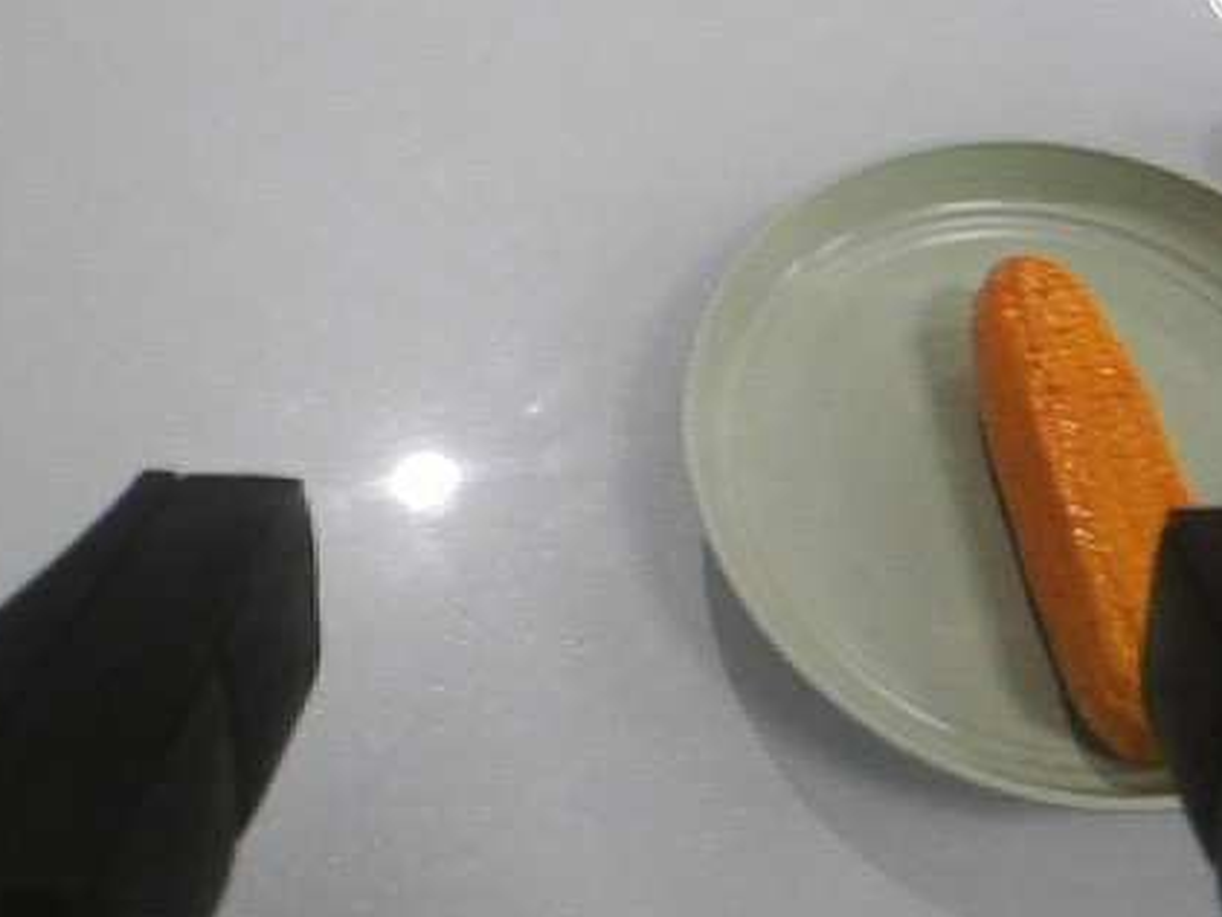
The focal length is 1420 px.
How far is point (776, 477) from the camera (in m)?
0.371
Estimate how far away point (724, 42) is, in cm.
48.8
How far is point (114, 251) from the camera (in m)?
0.418
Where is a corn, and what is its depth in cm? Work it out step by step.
Location: (1072, 451)
Edges: (1010, 533), (1185, 480)
Span in pixels = sqrt((1185 - 1010)^2 + (533 - 480)^2) = 183 px
Real span: about 4.4 cm
Distance = focal length * real span / span in pixels = 1420 * 4.4 / 183 = 34.1 cm
